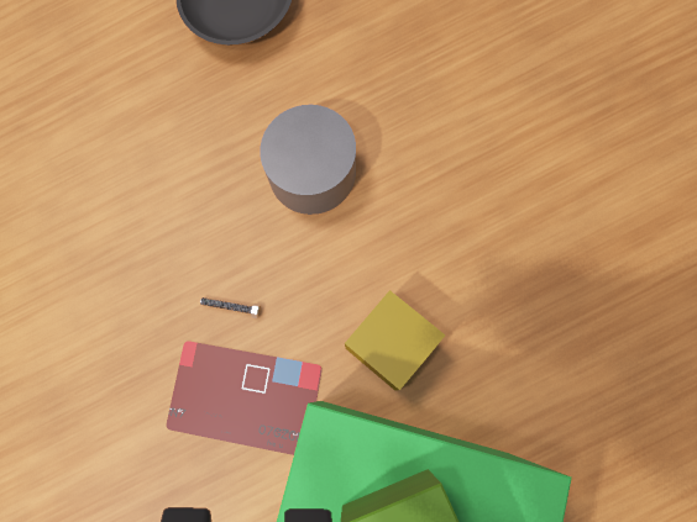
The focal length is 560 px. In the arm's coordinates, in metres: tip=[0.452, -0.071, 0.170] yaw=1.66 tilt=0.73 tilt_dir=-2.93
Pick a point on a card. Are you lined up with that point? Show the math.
Card: pixel (242, 396)
Spot straight below the gripper: (297, 462)
Gap right in the image ≈ -0.043 m
Gap up in the image ≈ 0.026 m
Image right, in the arm's axes = (cos(yaw), sin(yaw)) = (cos(1.66), sin(1.66)) = (-0.089, 0.996)
Image up, in the arm's axes = (-sin(yaw), cos(yaw)) = (-0.996, -0.089)
Move = gap right · image right + gap up · image up = -0.043 · (-0.089, 0.996) + 0.026 · (-0.996, -0.089) = (-0.022, -0.045) m
New position = tip + move = (0.452, -0.071) + (-0.022, -0.045) = (0.430, -0.116) m
Length of the move = √((-0.022)² + (-0.045)²) = 0.050 m
Lined up (within 0.02 m)? 0.050 ≥ 0.02, so no
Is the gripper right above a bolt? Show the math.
Bolt: pixel (232, 306)
Spot straight below the gripper: (297, 462)
Gap right in the image ≈ -0.049 m
Gap up in the image ≈ 0.080 m
Image right, in the arm's axes = (cos(yaw), sin(yaw)) = (cos(1.66), sin(1.66)) = (-0.089, 0.996)
Image up, in the arm's axes = (-sin(yaw), cos(yaw)) = (-0.996, -0.089)
Move = gap right · image right + gap up · image up = -0.049 · (-0.089, 0.996) + 0.080 · (-0.996, -0.089) = (-0.075, -0.056) m
New position = tip + move = (0.452, -0.071) + (-0.075, -0.056) = (0.377, -0.127) m
Length of the move = √((-0.075)² + (-0.056)²) = 0.094 m
Lined up (within 0.02 m)? 0.094 ≥ 0.02, so no
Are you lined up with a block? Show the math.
Block: pixel (393, 341)
Spot straight below the gripper: (297, 462)
Gap right in the image ≈ 0.044 m
Gap up in the image ≈ 0.056 m
Image right, in the arm's axes = (cos(yaw), sin(yaw)) = (cos(1.66), sin(1.66)) = (-0.089, 0.996)
Image up, in the arm's axes = (-sin(yaw), cos(yaw)) = (-0.996, -0.089)
Move = gap right · image right + gap up · image up = 0.044 · (-0.089, 0.996) + 0.056 · (-0.996, -0.089) = (-0.060, 0.039) m
New position = tip + move = (0.452, -0.071) + (-0.060, 0.039) = (0.392, -0.032) m
Length of the move = √((-0.060)² + 0.039²) = 0.072 m
Lined up (within 0.02 m)? 0.072 ≥ 0.02, so no
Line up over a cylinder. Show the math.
Cylinder: pixel (309, 158)
Spot straight below the gripper: (297, 462)
Gap right in the image ≈ -0.002 m
Gap up in the image ≈ 0.161 m
Image right, in the arm's axes = (cos(yaw), sin(yaw)) = (cos(1.66), sin(1.66)) = (-0.089, 0.996)
Image up, in the arm's axes = (-sin(yaw), cos(yaw)) = (-0.996, -0.089)
Move = gap right · image right + gap up · image up = -0.002 · (-0.089, 0.996) + 0.161 · (-0.996, -0.089) = (-0.160, -0.016) m
New position = tip + move = (0.452, -0.071) + (-0.160, -0.016) = (0.292, -0.087) m
Length of the move = √((-0.160)² + (-0.016)²) = 0.161 m
Lined up already (within 0.02 m)? 0.161 ≥ 0.02, so no
